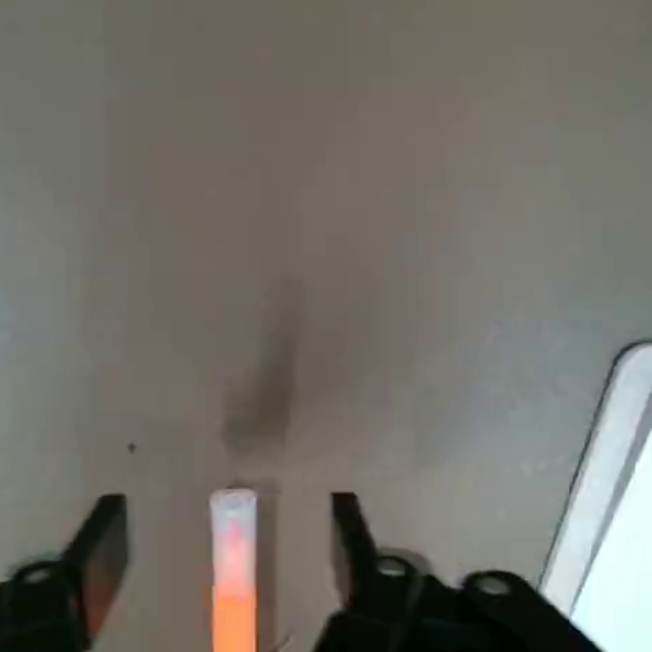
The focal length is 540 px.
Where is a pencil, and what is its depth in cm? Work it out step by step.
Location: (228, 575)
Endpoints: (213, 569), (256, 569)
Apparent span = 256 - 213 = 43 px
Actual span ~ 1.5 cm
Depth = focal length * actual span / apparent span = 540 * 1.5 / 43 = 18.8 cm
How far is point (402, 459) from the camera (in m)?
0.181
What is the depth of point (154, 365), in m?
0.178
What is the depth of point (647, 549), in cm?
18.1
